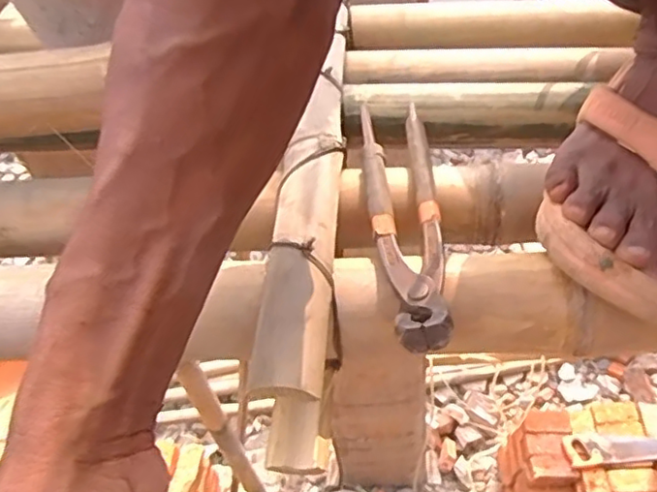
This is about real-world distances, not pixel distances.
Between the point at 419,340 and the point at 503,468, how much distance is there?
84.58 inches

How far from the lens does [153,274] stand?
0.264 meters

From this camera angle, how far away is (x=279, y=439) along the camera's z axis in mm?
359

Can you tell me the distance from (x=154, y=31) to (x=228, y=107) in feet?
0.136

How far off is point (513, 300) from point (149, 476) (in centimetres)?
20.5

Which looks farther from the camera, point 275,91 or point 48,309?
point 275,91

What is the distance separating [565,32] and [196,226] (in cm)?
46.2

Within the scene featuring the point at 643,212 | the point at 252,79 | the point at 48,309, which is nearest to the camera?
the point at 48,309

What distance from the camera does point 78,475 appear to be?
0.753ft

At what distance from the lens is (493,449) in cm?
229.1

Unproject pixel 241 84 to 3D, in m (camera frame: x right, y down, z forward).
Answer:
(-0.036, -0.069, 0.279)

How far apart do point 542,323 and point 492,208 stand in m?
0.097

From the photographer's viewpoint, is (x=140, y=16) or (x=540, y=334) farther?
(x=540, y=334)

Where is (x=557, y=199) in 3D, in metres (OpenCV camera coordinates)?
(0.135, -0.028, 0.354)

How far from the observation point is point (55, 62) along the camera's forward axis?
0.398 meters

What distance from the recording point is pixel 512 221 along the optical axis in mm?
405

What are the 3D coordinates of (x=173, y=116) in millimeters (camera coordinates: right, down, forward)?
(-63, -53, 270)

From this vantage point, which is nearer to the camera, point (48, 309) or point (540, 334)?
point (48, 309)

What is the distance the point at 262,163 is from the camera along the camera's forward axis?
0.976 ft

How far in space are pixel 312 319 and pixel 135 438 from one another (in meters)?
0.105

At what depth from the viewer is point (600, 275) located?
303 millimetres

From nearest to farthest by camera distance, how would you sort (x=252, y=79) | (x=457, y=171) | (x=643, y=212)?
(x=252, y=79)
(x=643, y=212)
(x=457, y=171)

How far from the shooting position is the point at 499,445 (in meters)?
2.291
